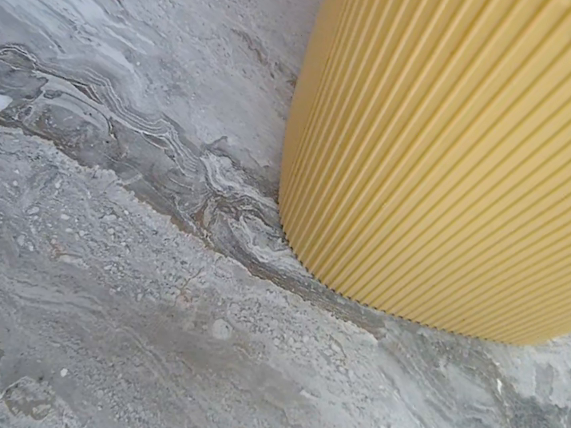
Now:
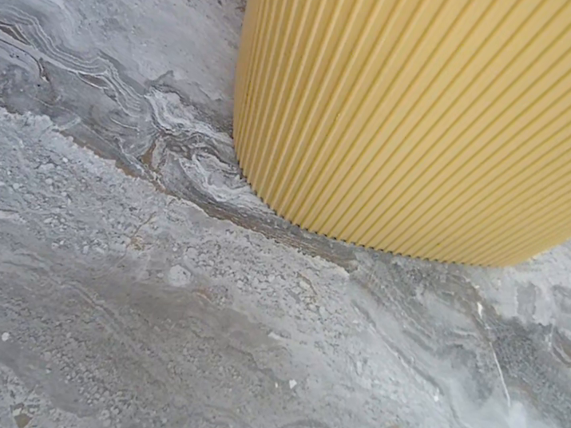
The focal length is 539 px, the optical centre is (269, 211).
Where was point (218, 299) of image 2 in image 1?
[256, 354]
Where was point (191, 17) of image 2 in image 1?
[245, 88]
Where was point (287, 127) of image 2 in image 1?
[333, 205]
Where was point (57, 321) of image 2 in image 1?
[110, 362]
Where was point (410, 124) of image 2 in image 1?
[448, 219]
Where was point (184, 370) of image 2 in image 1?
[221, 419]
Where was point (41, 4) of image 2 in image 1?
[114, 67]
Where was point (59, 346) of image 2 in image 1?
[111, 385]
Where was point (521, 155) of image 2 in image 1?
[546, 254]
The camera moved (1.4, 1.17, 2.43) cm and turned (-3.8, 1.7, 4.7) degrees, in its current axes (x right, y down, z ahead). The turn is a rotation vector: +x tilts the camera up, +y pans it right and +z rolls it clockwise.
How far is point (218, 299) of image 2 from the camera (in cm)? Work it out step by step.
Match in image 1: (256, 354)
Lens distortion: small, but non-square pixels can throw off triangulation
Estimated depth ≈ 25.6 cm
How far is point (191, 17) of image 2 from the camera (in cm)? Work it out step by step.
Match in image 1: (245, 88)
Lens distortion: small, but non-square pixels can throw off triangulation
Estimated depth ≈ 32.6 cm
